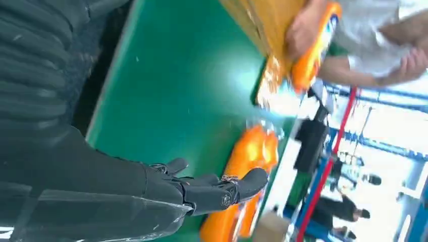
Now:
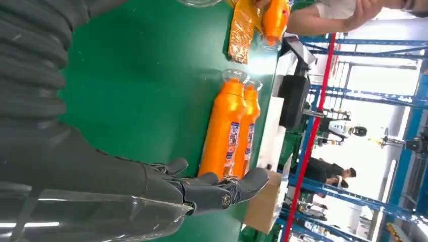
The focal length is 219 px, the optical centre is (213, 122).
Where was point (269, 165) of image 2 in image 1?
[275, 207]
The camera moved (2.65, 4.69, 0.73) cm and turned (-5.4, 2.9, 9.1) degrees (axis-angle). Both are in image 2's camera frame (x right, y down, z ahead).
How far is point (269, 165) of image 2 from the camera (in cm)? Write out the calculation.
In image 1: (275, 207)
Lens distortion: small
With the camera's turn undone = (275, 207) rotated by (5.4, -2.9, -9.1) degrees = (272, 174)
Parallax in y = 174 - 165 = 9 px, too small to triangulate
Depth by eye ≈ 119.4 cm
